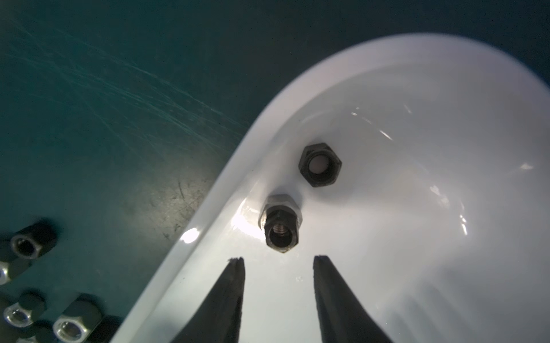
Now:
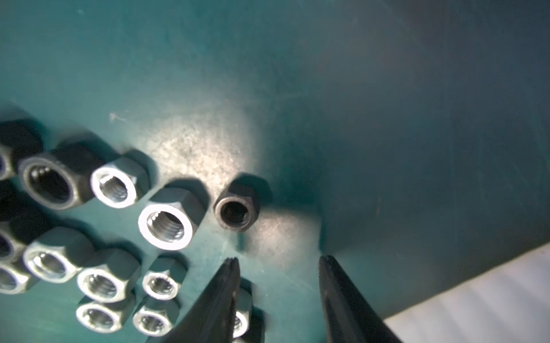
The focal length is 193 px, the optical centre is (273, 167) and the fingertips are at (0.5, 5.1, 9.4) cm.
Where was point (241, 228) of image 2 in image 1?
[33, 256]
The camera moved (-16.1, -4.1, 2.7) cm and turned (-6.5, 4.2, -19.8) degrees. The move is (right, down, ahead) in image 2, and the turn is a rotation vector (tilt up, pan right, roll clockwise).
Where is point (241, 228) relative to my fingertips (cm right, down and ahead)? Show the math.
In image 1: (33, 256)
Lens distortion: small
Without the rotation = (33, 256) rotated by (6.5, -4.2, 19.8) degrees = (-15, 145)
Parallax in x = -15 - 241 = -256 px
Pixels from centre = -15 - 273 = -288 px
Depth = (focal length · move right - pixels from centre · move ahead) / parallax = (193 · (-16.1) - (-288) · 2.7) / (-256) = (-3107.3 - (-777.6)) / (-256) = -2329.7 / (-256) = 9.1 cm
Right of the camera ≈ -1.5 cm
Down from the camera ≈ 2.7 cm
From the fingertips = (right, down, depth) - fingertips = (-1.5, 2.7, 9.1) - (0.5, 5.1, 9.4) = (-2.0, -2.4, -0.3) cm
Between the fingers? no
